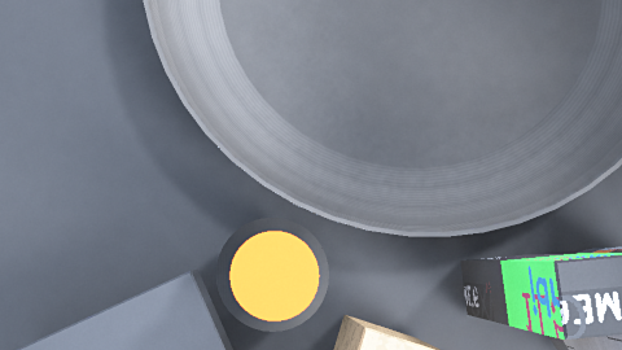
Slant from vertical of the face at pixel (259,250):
90 deg
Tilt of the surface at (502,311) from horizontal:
90 deg
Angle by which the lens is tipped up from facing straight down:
9 deg
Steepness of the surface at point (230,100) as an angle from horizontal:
24 deg
